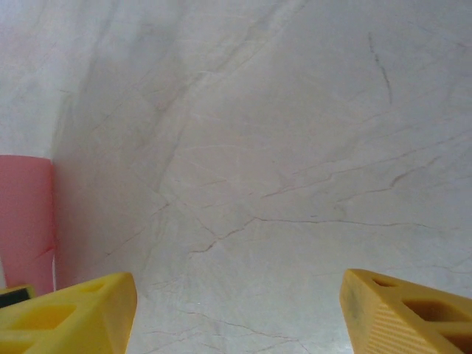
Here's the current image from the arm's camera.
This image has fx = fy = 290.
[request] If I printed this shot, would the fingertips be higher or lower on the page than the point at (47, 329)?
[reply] Higher
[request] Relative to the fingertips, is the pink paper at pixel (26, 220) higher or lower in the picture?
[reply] Higher
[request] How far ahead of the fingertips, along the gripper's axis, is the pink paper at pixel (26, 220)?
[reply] Approx. 7.3 in
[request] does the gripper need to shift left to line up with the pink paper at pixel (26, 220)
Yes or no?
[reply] Yes
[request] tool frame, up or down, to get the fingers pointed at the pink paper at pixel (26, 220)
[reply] Down
